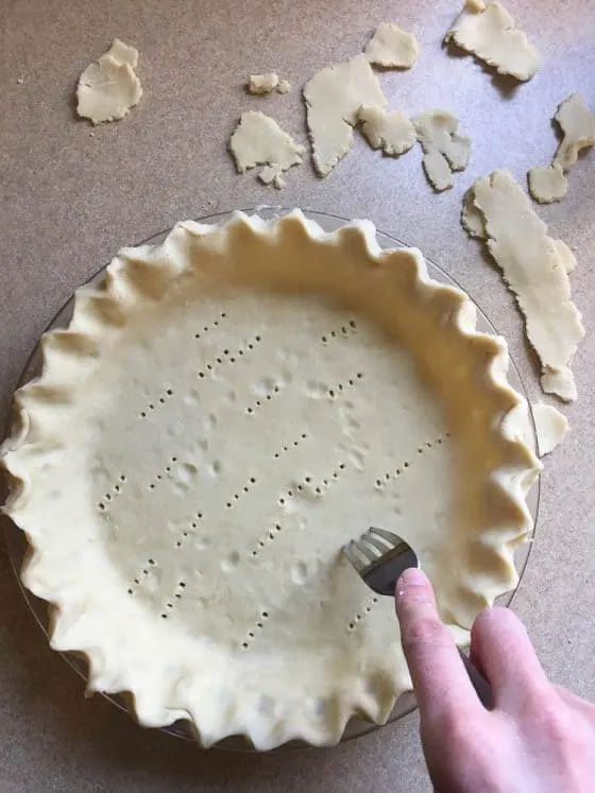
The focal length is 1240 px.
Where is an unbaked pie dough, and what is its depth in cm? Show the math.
Pixel: (530, 274)
Endpoints: (490, 174), (575, 397)
Apparent size = √((575 - 490)² + (397 - 174)²) = 239 px
True size ≈ 11.9 cm
Distance from the camera = focal length × true size / apparent size = 1240 × 11.9 / 239 = 61.7 cm
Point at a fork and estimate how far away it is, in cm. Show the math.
Pixel: (385, 575)
Endpoints: (361, 535), (493, 701)
Apparent size = √((493 - 361)² + (701 - 535)²) = 212 px
True size ≈ 9.0 cm
Distance from the camera = focal length × true size / apparent size = 1240 × 9.0 / 212 = 52.6 cm
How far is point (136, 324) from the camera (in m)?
0.566
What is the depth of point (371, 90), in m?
0.630
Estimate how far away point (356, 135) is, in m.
0.630
